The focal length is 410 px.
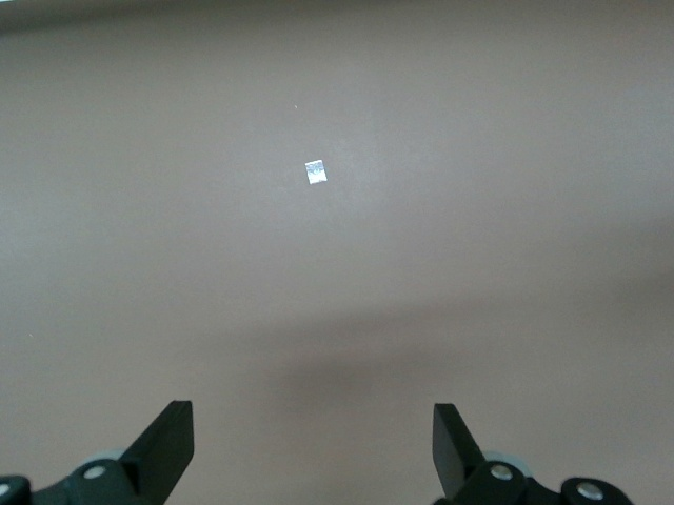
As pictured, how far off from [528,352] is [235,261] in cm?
44.0

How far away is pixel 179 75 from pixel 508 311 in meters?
0.568

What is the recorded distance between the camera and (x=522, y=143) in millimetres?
562

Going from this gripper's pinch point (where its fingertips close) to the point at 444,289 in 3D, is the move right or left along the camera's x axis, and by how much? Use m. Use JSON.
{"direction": "right", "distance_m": 0.159}

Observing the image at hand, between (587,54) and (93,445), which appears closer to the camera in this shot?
(587,54)

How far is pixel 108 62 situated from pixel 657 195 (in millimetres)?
785

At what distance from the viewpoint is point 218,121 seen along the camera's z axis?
1.854 feet

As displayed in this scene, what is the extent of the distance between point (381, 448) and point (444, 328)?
201 millimetres

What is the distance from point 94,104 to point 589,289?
2.445ft

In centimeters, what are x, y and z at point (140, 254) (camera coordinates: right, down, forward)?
(-28.6, -0.4, 58.2)

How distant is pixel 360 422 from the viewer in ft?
1.956

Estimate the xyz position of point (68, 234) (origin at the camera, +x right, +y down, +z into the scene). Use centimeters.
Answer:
(-39.0, -3.3, 58.1)

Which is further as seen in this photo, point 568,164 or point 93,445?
point 93,445

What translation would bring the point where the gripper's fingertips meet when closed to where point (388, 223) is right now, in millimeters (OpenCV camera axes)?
(77, -109, 409)

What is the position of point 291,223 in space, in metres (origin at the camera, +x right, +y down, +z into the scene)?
(-0.069, -0.047, 0.575)

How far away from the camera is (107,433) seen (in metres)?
0.604

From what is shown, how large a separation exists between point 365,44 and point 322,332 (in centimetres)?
40.5

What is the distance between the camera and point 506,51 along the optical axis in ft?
1.812

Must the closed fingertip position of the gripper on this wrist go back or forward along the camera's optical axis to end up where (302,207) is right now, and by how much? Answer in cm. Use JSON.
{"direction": "forward", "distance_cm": 40.9}

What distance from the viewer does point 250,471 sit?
0.605 m

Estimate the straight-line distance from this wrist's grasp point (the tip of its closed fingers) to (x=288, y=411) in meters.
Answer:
0.468

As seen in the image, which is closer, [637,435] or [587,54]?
[587,54]

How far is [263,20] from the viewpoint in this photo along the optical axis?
55.3 cm

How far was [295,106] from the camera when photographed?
562 millimetres

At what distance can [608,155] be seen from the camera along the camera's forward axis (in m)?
0.561
